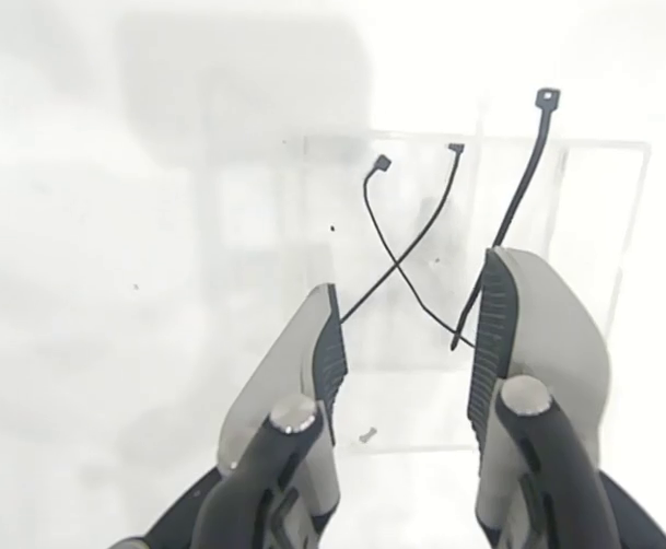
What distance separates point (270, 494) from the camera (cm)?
Close to 7 cm.

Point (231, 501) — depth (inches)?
Estimated at 3 in.

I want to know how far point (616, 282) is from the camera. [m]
About 0.16 m from the camera.

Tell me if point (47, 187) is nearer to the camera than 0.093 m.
No

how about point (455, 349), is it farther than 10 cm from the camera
Yes

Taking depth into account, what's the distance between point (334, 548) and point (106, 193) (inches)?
About 6 in, straight-line.

